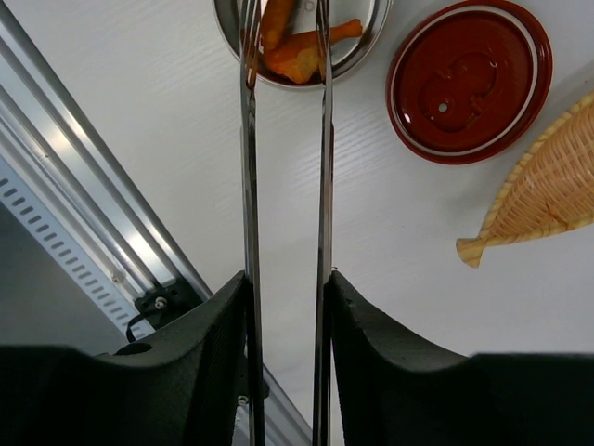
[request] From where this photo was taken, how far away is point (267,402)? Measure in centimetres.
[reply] approx. 47.4 centimetres
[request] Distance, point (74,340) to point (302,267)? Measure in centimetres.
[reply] approx. 31.0 centimetres
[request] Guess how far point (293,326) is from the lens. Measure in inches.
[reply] approx. 16.3 inches
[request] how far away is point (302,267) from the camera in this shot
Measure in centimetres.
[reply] approx. 37.5 centimetres
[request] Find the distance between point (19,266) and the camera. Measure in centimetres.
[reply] approx. 40.3 centimetres
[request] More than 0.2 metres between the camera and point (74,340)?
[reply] yes
